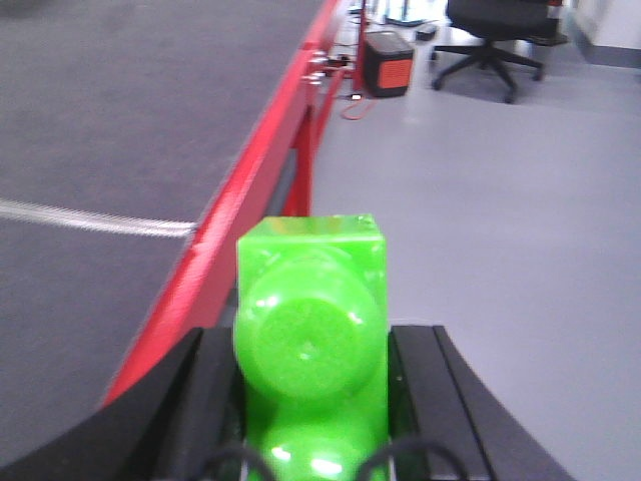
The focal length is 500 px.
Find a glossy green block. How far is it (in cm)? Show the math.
Position in the image: (310, 331)
Edges: (235, 348), (386, 348)
Size in the image = 386 - 235 = 151 px
Real size ≈ 2.9 cm
Distance = focal length * real size / size in the image = 500 * 2.9 / 151 = 9.6 cm
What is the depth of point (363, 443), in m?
0.10
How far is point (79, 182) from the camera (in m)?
0.66
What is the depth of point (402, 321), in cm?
155.7
